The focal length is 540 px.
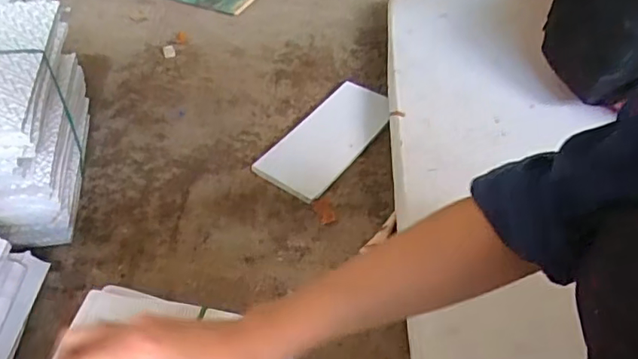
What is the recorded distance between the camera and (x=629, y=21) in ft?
2.513

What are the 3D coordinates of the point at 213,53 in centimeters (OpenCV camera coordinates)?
(-21.5, -25.6, 107.3)

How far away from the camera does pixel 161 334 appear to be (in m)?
0.307

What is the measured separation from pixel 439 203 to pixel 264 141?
30.4 cm

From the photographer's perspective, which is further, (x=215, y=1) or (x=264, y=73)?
(x=215, y=1)

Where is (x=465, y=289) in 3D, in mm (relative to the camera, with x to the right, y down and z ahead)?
(99, 74, 385)

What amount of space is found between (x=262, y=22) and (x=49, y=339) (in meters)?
0.810

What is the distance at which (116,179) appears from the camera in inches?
33.34

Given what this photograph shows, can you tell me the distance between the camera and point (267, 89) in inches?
39.04

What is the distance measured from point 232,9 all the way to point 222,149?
460mm

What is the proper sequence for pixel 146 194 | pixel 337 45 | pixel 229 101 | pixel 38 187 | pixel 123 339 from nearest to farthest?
pixel 123 339, pixel 38 187, pixel 146 194, pixel 229 101, pixel 337 45

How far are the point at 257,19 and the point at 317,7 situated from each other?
0.142 metres

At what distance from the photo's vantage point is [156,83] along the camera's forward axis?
101.9 cm

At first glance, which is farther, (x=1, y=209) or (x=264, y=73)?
(x=264, y=73)

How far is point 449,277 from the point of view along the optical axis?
1.237ft

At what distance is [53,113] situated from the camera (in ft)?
2.341

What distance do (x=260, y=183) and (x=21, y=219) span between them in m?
0.339

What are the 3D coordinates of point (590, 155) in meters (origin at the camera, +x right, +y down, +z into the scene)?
(0.172, -0.016, 0.361)

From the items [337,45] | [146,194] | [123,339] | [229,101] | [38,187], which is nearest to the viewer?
[123,339]

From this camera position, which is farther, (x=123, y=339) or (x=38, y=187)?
(x=38, y=187)

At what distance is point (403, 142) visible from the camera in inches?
32.53

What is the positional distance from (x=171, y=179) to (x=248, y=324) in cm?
55.1

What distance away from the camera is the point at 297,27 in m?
1.188
